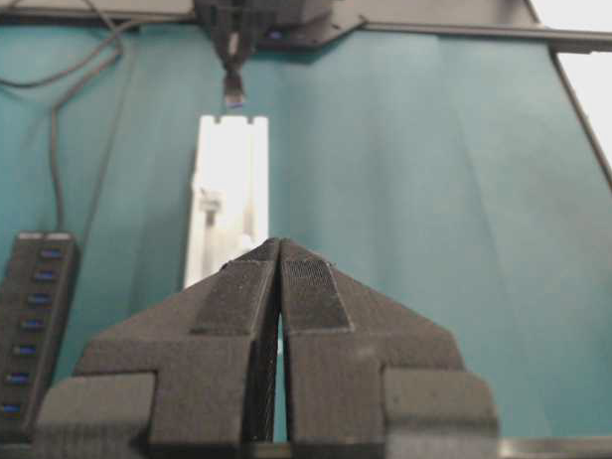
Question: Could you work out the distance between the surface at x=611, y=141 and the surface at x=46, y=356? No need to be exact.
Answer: 22 inches

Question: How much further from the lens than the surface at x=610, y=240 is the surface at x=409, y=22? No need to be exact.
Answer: 8 inches

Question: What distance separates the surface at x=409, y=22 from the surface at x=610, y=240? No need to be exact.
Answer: 14 inches

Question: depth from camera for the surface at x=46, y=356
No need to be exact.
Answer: 17 inches

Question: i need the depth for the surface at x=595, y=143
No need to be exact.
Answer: 25 inches

